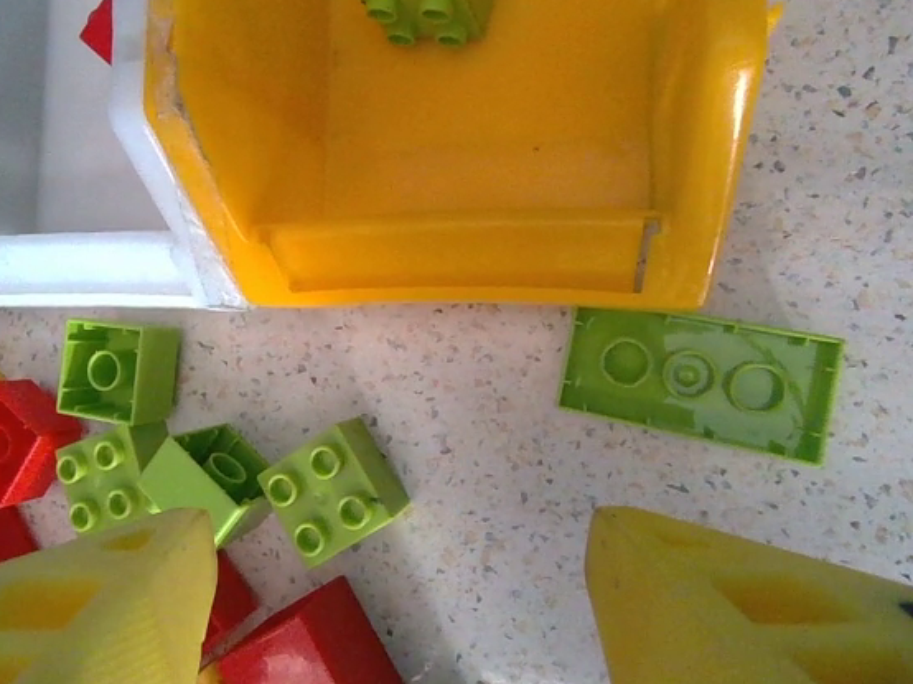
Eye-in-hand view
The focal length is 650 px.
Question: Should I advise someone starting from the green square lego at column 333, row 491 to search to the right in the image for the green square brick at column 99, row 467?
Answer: No

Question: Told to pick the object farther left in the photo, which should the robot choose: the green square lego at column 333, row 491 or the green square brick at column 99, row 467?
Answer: The green square brick

